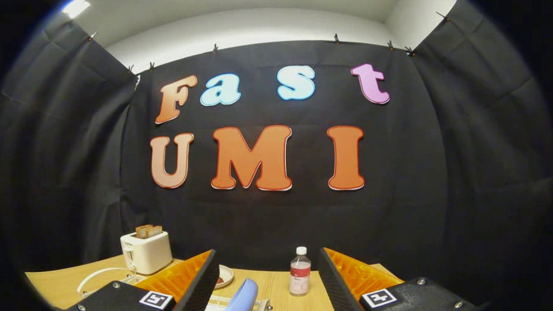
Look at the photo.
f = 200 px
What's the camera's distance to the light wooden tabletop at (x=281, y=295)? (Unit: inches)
17.1in.
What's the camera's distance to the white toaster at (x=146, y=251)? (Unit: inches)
18.3in.
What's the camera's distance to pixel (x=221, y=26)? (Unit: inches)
46.0in.
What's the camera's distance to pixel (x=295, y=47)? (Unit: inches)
36.6in.
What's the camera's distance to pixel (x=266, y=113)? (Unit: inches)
33.3in.
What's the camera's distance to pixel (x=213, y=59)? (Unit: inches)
38.5in.
